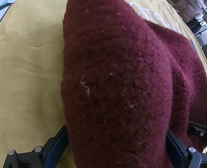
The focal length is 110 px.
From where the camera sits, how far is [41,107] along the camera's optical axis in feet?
0.35

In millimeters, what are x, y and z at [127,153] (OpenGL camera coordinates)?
(14, -43, -56)

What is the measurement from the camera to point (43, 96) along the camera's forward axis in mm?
111

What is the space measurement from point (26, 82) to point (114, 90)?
0.358ft

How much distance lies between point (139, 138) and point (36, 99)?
0.367ft

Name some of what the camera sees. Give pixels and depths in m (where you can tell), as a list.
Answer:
- yellow printed bedspread (15,73)
- dark red fleece garment (113,55): 0.072 m

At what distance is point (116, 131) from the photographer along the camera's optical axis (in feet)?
0.20

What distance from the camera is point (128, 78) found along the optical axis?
68 millimetres

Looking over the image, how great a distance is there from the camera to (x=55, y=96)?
0.12 metres

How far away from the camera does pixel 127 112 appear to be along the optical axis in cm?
6.4

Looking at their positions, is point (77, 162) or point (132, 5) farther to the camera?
point (132, 5)

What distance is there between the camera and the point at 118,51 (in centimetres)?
7.2

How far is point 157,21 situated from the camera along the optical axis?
26.8 cm

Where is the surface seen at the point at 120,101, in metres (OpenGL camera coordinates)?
(0.010, -0.011, -0.065)

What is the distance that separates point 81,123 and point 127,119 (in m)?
0.03

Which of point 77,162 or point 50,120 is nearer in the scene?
point 77,162

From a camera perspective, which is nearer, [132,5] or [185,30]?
[132,5]

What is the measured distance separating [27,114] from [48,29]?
12.2 cm
